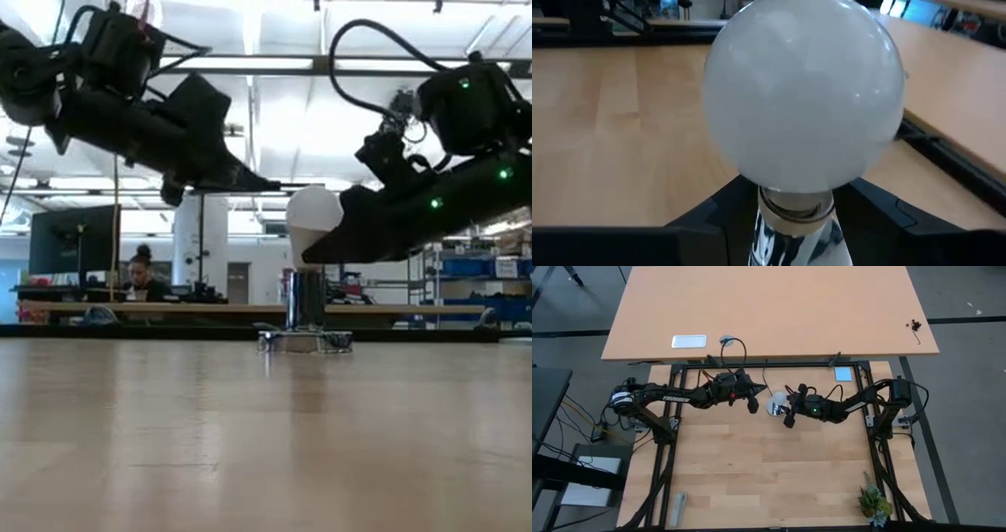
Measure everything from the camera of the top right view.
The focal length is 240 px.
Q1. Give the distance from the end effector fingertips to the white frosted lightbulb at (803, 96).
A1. around 5.9cm

